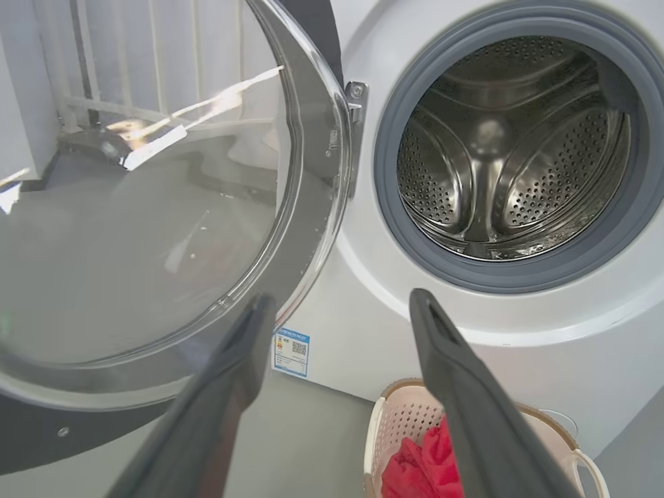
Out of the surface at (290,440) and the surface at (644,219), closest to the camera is the surface at (644,219).
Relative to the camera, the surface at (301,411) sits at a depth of 56.4 centimeters.
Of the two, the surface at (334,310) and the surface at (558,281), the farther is the surface at (334,310).
